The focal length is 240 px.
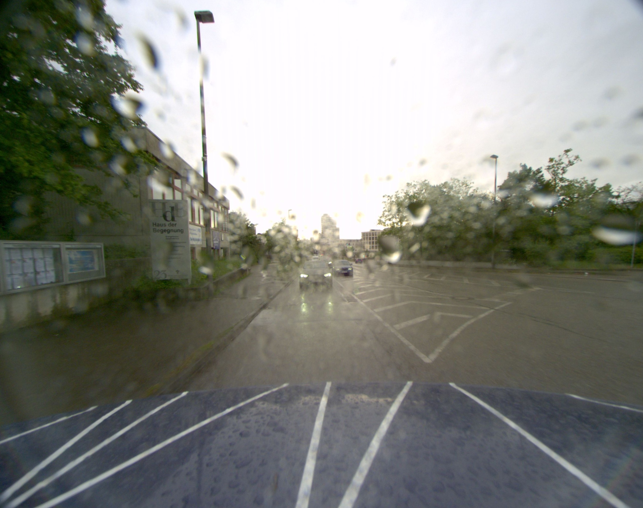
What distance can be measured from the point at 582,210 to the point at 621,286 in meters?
19.3

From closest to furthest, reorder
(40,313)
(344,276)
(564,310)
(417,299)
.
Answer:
(40,313)
(564,310)
(417,299)
(344,276)

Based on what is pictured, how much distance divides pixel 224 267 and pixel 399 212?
35.2m

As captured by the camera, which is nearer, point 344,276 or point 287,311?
point 287,311

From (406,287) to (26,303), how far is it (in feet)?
42.5

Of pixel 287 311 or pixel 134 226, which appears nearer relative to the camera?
pixel 287 311

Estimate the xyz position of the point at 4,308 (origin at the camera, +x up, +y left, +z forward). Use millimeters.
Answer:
(-1117, 6384, 5046)

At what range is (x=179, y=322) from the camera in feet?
20.6

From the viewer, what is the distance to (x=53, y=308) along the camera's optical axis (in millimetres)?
6043

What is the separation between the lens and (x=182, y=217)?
925 cm

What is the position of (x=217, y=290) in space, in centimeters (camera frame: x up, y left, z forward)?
(-170, 478, 1122)

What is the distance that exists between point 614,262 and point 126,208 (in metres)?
29.2

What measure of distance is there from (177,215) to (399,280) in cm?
1282

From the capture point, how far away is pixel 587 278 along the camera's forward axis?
12.8 meters

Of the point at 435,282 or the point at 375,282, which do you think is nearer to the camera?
the point at 435,282

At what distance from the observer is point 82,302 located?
691 cm

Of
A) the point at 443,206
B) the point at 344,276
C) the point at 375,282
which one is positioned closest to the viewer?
the point at 375,282

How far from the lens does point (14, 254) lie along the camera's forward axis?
5208 mm

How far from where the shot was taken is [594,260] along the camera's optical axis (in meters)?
17.1

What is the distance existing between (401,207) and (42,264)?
4448cm

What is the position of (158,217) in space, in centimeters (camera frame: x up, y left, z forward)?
(131, 598, 913)

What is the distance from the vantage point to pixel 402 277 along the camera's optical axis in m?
18.1

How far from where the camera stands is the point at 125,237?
1028 cm
